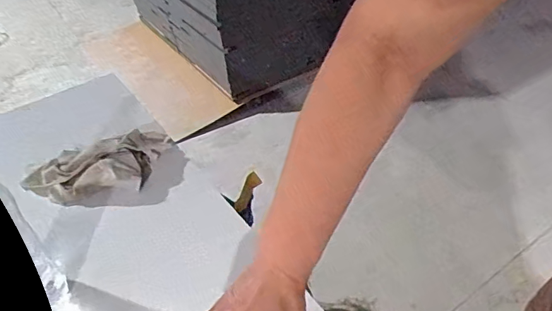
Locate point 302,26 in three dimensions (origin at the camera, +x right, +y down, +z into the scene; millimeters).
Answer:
(128, -614, 2172)

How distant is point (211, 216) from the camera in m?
0.620

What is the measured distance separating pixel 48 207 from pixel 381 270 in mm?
1130

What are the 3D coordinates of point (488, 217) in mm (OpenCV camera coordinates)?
(775, 227, 1665)

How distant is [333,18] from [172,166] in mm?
1816

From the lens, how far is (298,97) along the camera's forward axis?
2266mm

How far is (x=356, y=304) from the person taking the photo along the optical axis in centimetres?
139.6

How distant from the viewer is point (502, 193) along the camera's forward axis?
173.5 cm

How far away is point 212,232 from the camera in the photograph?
59.6 centimetres

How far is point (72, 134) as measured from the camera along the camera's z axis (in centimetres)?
86.4

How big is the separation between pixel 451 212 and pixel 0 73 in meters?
2.340

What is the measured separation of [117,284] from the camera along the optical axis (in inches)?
21.41

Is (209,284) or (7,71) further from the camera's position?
(7,71)

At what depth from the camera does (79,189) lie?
2.101 ft

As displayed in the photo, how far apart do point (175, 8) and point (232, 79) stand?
470 millimetres

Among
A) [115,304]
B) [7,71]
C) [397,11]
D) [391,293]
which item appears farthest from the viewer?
[7,71]

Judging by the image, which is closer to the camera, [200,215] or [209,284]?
[209,284]

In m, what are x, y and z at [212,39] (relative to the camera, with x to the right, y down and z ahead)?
(-0.301, -0.550, 2.167)

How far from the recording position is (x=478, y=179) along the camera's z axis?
178.1cm

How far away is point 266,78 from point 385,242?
99.9 centimetres

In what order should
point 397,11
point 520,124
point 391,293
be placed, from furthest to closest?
point 520,124 > point 391,293 > point 397,11

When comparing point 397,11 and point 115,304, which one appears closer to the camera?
point 397,11

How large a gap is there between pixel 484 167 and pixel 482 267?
455 mm
